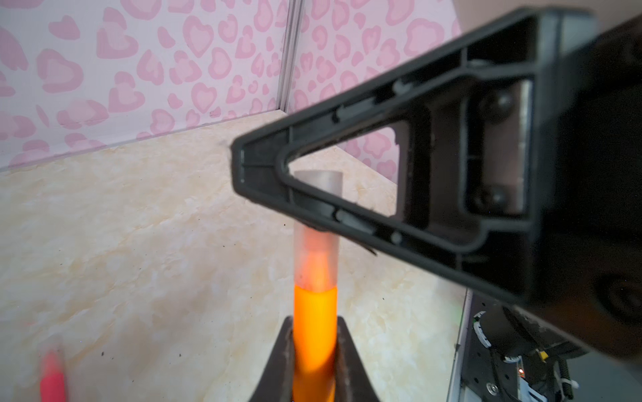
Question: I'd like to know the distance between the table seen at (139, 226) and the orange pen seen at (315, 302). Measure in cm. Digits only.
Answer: 40.0

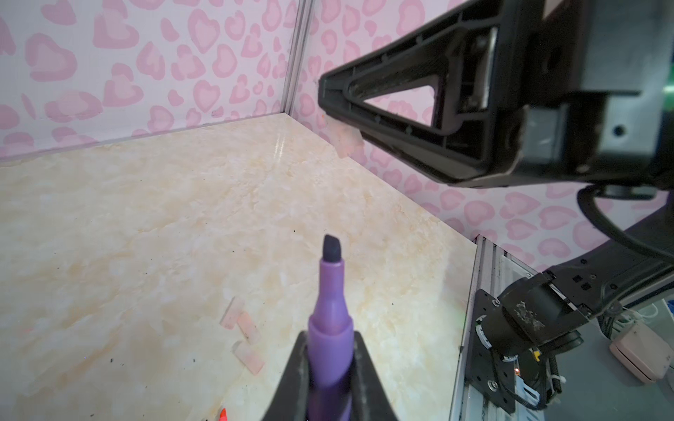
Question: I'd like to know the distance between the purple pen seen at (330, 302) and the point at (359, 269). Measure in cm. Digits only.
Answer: 38.0

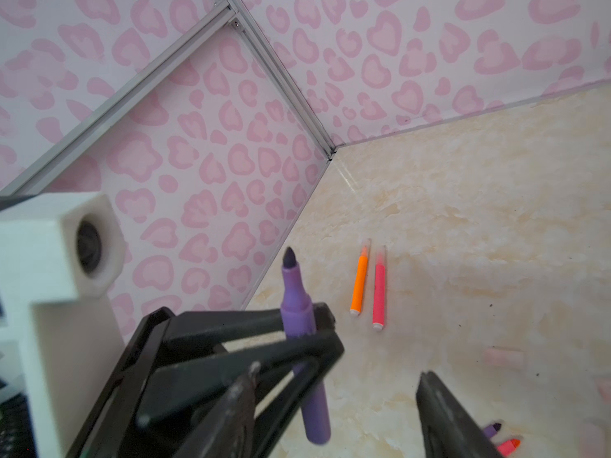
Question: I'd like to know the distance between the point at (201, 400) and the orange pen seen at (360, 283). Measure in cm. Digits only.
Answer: 35.2

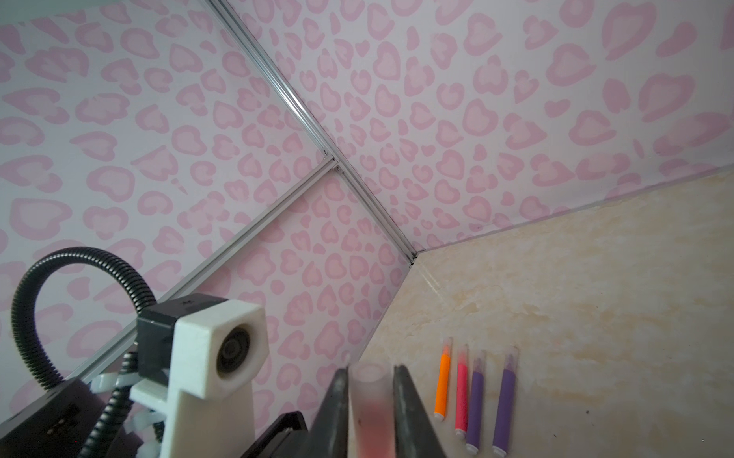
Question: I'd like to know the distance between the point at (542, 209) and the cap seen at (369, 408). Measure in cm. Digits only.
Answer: 64.4

